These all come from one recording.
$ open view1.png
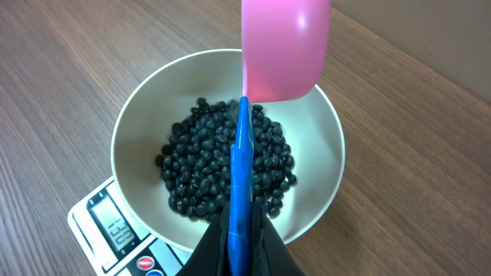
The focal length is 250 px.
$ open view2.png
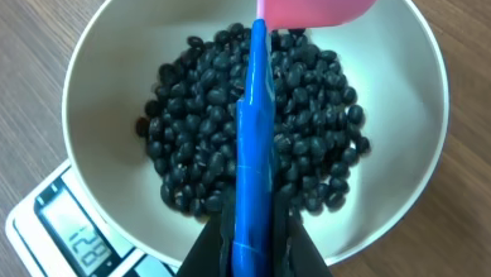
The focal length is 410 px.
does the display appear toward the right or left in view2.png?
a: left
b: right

a

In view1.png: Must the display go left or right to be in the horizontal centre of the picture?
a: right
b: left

a

